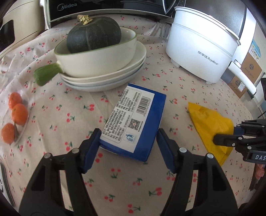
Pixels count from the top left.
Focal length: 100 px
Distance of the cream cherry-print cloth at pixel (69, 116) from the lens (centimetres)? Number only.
13.3
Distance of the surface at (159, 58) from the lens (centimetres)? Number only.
26.6
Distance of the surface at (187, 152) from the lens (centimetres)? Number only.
6.8
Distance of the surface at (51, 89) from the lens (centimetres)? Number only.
15.5
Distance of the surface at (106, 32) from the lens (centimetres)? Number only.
12.0
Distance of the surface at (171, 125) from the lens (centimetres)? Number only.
13.9
